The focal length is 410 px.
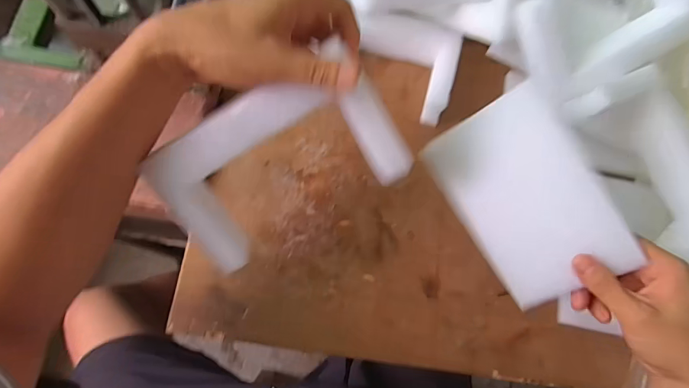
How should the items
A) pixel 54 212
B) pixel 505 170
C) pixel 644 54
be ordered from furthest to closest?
1. pixel 644 54
2. pixel 505 170
3. pixel 54 212

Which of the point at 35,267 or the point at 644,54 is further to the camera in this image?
the point at 644,54

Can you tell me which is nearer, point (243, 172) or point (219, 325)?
point (219, 325)

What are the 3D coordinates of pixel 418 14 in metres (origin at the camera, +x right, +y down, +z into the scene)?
(0.091, -0.221, 0.500)

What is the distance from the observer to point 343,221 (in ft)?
1.525

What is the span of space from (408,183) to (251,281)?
21.1 cm

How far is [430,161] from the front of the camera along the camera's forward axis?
14.77 inches

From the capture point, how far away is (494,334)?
0.435 meters

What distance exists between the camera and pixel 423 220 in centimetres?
46.7

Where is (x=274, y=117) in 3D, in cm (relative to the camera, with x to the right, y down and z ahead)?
(-5.0, -5.4, 28.9)

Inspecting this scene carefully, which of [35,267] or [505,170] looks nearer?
[35,267]

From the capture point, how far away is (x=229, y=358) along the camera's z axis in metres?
1.167

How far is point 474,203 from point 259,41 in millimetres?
232

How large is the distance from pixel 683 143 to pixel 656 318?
0.184 meters

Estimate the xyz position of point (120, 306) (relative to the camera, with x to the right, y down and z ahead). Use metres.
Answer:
(-0.372, 0.187, 0.672)

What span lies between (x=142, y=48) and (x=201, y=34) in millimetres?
36

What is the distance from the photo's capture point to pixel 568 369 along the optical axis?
41.8 centimetres

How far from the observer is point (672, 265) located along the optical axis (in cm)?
31.8

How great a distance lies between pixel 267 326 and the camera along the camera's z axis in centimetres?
43.3

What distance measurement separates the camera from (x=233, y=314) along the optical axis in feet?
1.427

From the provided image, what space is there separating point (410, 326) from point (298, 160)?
8.92 inches

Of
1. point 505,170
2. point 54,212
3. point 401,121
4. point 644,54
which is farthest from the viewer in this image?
point 401,121

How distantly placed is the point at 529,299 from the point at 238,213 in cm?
31.1
